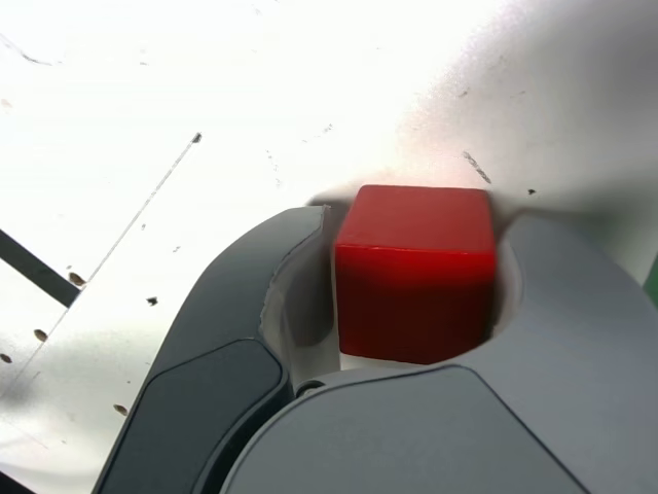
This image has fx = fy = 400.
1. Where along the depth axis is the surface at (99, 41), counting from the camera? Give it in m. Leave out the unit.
0.133
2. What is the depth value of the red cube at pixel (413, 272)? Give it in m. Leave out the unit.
0.102
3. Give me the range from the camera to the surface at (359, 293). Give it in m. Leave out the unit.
0.109
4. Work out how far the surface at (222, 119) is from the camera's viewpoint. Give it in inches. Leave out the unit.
5.4
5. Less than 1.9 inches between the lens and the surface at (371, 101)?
No.
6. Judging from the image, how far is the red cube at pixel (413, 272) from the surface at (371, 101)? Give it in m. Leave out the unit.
0.055
